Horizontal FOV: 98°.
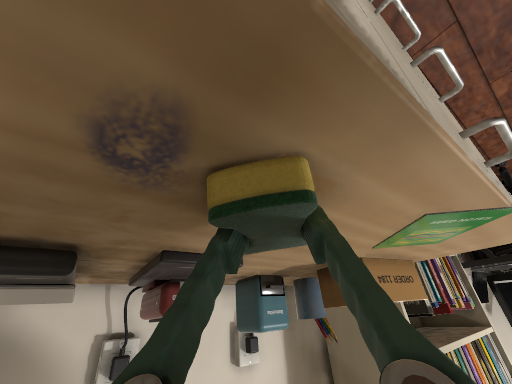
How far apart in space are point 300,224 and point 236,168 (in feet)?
0.191

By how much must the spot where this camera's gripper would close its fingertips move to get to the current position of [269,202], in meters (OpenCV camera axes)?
(-0.006, -0.021, -0.055)

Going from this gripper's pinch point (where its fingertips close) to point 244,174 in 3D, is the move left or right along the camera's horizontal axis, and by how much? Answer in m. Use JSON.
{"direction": "left", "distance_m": 0.020}

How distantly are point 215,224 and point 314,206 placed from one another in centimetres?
5.9

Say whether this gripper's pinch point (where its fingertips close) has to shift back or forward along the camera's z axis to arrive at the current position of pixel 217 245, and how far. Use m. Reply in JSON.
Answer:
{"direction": "back", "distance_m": 0.035}

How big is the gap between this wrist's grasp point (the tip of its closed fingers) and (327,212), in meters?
0.071

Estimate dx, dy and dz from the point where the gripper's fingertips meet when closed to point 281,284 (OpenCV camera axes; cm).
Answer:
(4.7, 19.3, 35.0)

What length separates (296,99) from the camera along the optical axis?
9.9 centimetres

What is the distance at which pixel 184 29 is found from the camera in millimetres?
72

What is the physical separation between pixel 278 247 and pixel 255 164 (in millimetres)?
93

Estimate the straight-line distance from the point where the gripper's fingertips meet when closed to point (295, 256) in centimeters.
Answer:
22.6

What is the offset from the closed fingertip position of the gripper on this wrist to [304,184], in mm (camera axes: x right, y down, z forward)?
(14, -30, -52)

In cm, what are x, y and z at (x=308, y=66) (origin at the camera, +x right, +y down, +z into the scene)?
(2.0, -4.9, 8.6)

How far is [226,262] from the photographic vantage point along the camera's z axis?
143 mm

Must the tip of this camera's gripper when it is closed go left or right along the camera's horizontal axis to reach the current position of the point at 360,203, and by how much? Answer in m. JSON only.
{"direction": "right", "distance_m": 0.083}

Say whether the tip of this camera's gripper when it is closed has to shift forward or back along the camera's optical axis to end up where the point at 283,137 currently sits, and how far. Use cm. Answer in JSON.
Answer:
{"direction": "back", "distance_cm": 5.5}

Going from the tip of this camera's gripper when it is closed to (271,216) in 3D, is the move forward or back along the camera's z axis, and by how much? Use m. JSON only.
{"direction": "back", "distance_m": 0.043}

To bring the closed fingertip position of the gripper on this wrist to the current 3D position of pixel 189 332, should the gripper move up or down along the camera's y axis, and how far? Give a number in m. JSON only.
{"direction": "down", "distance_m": 0.033}

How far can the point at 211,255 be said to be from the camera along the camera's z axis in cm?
13.0

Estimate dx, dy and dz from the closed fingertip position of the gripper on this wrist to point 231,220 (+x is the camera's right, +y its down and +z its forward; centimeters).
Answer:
(-2.8, -0.9, -4.4)
